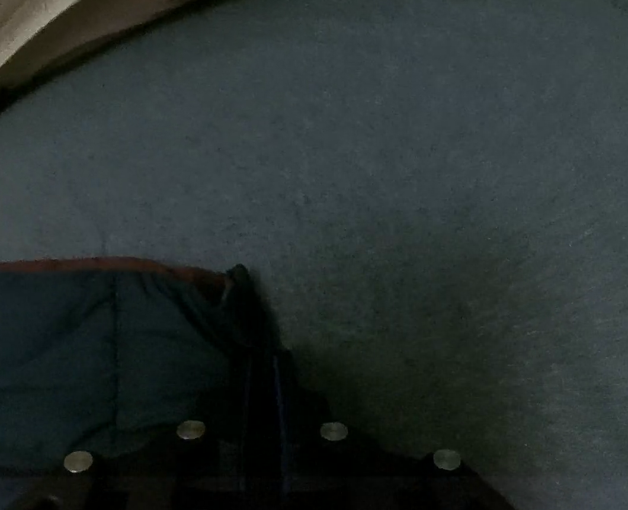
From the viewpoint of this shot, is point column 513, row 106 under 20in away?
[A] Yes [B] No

A

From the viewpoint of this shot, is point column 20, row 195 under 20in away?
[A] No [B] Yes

B

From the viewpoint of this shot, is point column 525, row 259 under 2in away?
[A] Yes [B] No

B

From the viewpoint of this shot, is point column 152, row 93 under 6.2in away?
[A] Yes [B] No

B

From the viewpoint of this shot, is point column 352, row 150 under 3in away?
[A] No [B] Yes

A

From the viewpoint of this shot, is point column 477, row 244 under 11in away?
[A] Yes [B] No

A

